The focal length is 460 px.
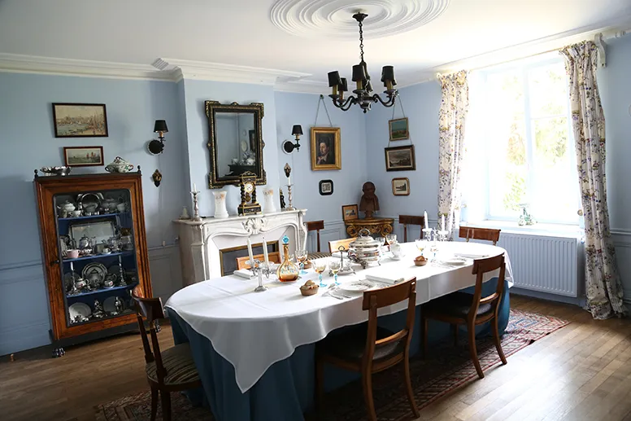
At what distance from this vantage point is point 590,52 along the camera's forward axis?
4348 millimetres

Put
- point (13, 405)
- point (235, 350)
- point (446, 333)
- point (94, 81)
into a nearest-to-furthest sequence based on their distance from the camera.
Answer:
point (235, 350) < point (13, 405) < point (446, 333) < point (94, 81)

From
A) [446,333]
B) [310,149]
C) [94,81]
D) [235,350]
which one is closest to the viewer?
[235,350]

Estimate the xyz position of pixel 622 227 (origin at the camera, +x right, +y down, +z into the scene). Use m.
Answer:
(2.97, 0.17, 4.41)

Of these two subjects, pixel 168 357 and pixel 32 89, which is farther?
pixel 32 89

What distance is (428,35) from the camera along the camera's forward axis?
418 cm

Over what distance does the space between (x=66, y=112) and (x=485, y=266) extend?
13.6ft

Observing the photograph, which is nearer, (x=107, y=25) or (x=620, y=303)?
(x=107, y=25)

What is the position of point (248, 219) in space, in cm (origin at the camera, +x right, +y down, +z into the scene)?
(-77, 10, 526)

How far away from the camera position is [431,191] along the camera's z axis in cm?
616

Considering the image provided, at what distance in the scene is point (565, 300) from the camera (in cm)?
487

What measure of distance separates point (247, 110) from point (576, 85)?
11.4ft

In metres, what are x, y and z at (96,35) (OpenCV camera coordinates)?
(-1.79, -1.43, 3.72)

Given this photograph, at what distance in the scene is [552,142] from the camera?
512cm

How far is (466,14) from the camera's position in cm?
364

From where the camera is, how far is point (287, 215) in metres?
5.60

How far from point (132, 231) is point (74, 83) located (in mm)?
1603

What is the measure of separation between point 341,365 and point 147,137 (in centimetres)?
350

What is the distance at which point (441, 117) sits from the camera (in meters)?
5.76

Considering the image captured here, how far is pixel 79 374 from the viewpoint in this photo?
3760mm

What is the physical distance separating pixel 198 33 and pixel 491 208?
406 centimetres

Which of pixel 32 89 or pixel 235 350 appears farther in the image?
pixel 32 89

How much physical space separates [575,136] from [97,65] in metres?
4.78
